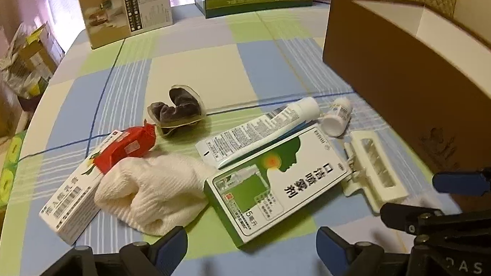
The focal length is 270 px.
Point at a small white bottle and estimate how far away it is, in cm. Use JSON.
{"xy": [337, 115], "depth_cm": 27.1}
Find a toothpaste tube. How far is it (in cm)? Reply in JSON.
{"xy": [260, 135], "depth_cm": 27.2}
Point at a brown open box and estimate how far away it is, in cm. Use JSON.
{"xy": [420, 81], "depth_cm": 23.0}
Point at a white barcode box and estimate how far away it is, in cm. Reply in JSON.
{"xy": [72, 203], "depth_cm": 19.7}
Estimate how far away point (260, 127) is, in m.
0.280
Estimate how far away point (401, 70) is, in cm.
24.9
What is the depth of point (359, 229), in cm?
21.5
